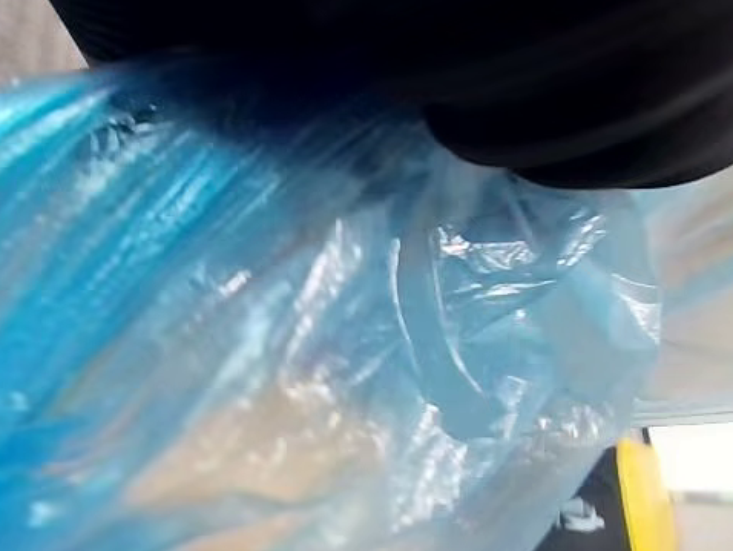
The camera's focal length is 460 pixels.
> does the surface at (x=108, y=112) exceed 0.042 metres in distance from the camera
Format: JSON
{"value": true}
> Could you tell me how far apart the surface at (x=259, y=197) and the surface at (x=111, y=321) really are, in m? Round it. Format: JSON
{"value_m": 0.04}
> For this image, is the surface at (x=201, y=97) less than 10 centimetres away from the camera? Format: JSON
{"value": true}
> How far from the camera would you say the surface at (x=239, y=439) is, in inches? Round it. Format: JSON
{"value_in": 4}
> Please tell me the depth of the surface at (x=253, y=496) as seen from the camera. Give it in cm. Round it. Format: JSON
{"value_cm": 10}
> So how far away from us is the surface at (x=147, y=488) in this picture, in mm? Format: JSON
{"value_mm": 96}
